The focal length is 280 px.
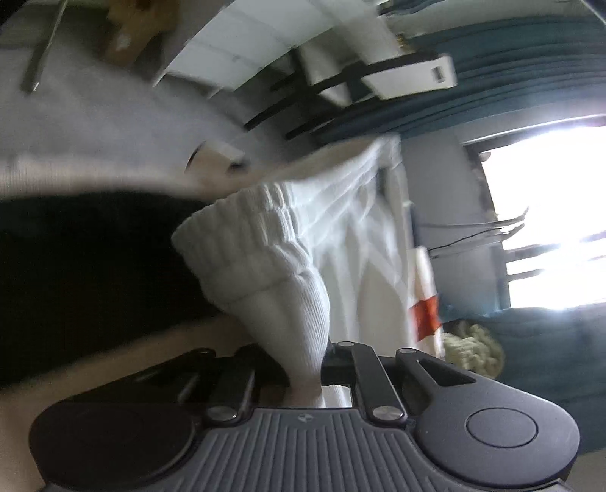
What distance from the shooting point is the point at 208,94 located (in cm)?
103.0

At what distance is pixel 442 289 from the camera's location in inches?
62.63

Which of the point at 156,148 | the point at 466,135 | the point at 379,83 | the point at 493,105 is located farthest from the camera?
the point at 466,135

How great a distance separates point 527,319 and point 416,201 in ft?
3.33

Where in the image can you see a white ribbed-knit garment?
[265,250]

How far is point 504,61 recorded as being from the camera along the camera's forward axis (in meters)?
1.04

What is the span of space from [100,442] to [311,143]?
182.4 cm

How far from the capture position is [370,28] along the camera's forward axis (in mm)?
748

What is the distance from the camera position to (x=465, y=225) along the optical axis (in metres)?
1.44

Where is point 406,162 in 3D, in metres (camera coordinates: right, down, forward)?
(0.638, -0.636, 1.626)

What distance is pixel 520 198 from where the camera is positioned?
139.0 centimetres

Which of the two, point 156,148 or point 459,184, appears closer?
point 156,148

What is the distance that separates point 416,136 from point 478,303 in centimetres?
110.3

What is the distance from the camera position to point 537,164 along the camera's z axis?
1273mm

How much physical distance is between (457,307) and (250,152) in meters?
1.43

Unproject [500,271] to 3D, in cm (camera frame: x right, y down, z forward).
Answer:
(122.6, 5.3, 147.0)

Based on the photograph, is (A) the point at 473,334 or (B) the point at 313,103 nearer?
(A) the point at 473,334

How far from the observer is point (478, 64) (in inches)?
44.90
